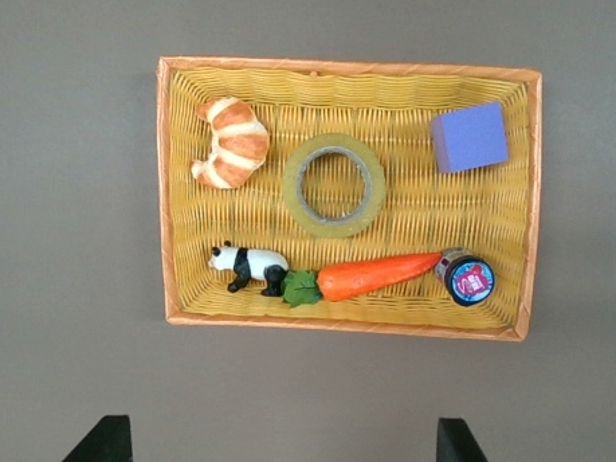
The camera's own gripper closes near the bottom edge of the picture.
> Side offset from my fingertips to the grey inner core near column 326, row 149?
Right: 20 millimeters.
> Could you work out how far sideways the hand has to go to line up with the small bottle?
Right: 160 millimeters.
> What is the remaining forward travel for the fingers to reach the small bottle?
361 millimeters.
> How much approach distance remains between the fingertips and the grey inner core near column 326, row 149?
405 millimeters.
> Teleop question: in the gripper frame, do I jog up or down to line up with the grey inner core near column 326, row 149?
Up.
